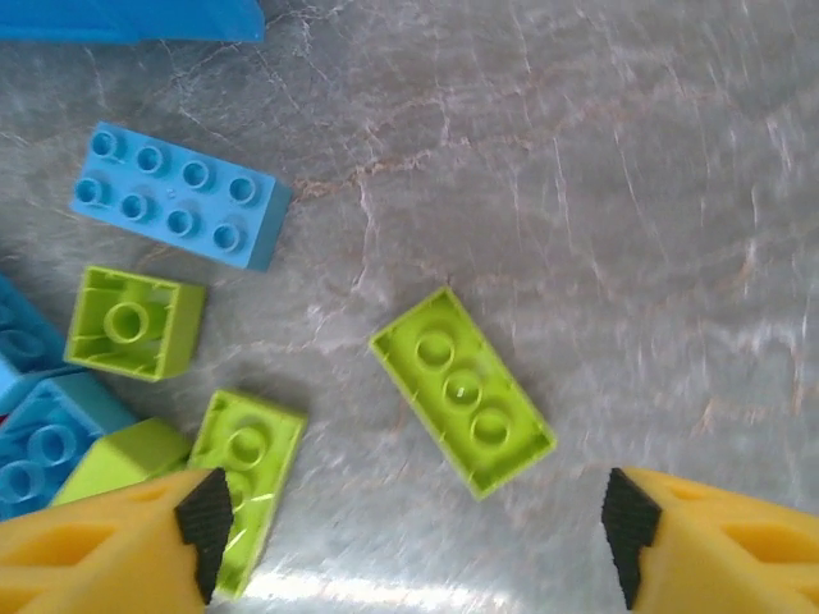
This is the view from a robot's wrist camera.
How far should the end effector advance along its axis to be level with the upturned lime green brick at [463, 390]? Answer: 74 millimetres
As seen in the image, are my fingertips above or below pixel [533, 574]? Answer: above
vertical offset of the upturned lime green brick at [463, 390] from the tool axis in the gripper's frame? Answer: down by 31 millimetres
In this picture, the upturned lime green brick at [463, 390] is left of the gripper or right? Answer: right
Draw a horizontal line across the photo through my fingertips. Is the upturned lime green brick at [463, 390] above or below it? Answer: above
